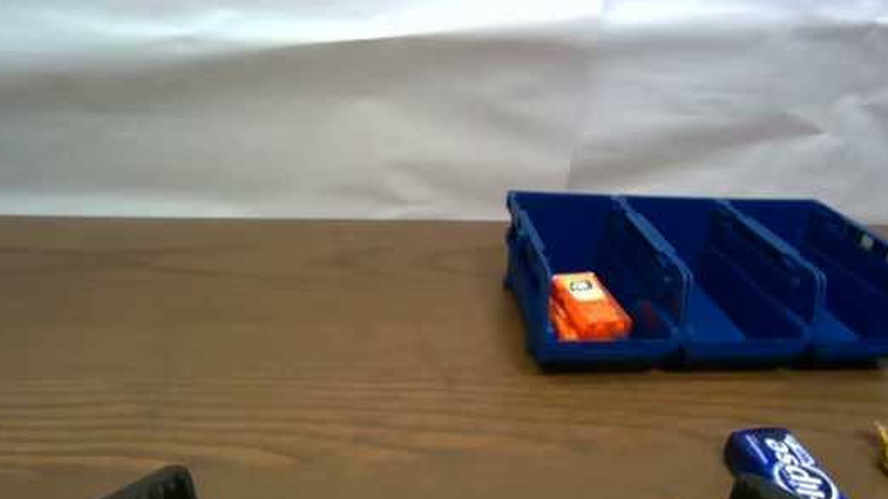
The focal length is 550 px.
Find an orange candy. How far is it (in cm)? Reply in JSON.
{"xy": [591, 312], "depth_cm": 39.0}
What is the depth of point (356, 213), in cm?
61.4
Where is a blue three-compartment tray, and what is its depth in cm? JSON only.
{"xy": [753, 281], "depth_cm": 44.3}
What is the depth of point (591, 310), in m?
0.392
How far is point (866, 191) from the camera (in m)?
0.660
